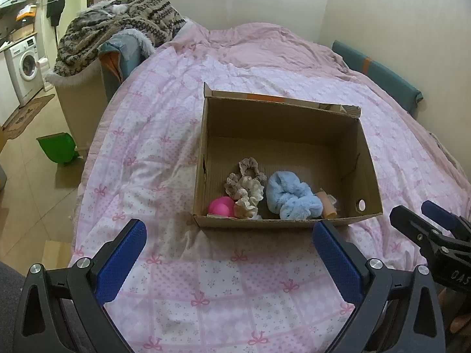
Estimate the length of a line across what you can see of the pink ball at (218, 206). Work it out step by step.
True size ≈ 4.0 cm
Edge pixels: (208, 206), (234, 206)
Size in the image = 234 − 208 = 26 px
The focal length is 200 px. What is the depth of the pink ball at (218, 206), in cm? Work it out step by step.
Distance = focal length × true size / size in the image = 200 × 4.0 / 26 = 30.8 cm
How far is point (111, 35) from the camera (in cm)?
48.4
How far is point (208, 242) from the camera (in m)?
0.279
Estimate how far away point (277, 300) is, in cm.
22.0
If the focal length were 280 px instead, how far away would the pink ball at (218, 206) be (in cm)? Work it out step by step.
Distance = focal length × true size / size in the image = 280 × 4.0 / 26 = 43.1 cm
